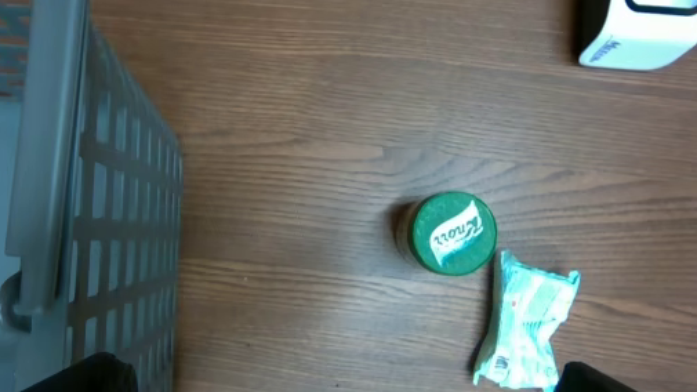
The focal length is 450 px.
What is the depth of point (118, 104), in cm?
22.2
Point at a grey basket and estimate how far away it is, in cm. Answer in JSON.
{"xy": [39, 159], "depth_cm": 14.8}
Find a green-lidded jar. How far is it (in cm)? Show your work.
Location: (446, 229)
Opposite edges: (446, 192), (446, 273)
Span in pixels = 273 - 192 = 81 px
True span: about 6.1 cm
Depth = focal length * true span / span in pixels = 450 * 6.1 / 81 = 33.9 cm
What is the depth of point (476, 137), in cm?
43.0
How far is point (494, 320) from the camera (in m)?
0.401
